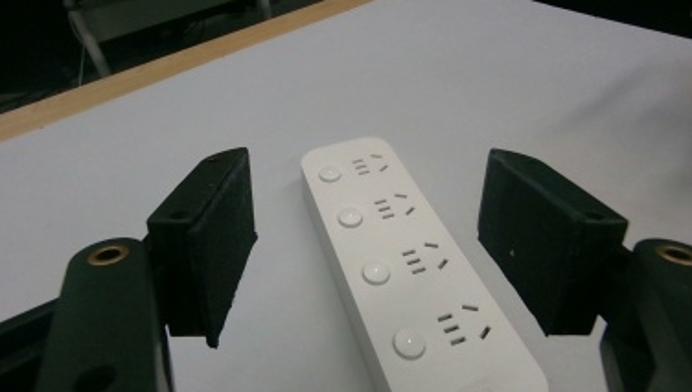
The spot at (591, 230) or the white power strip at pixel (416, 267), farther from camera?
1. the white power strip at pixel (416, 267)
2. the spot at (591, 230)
1
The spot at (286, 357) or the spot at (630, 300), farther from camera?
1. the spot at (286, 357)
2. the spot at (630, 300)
1
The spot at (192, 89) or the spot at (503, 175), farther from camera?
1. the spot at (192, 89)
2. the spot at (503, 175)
1
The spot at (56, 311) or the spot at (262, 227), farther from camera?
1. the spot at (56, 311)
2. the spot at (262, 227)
2
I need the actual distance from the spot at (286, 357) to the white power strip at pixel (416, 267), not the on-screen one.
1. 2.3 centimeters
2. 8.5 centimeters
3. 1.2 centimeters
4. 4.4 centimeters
2
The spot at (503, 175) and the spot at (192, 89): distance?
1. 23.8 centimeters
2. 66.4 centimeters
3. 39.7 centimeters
3
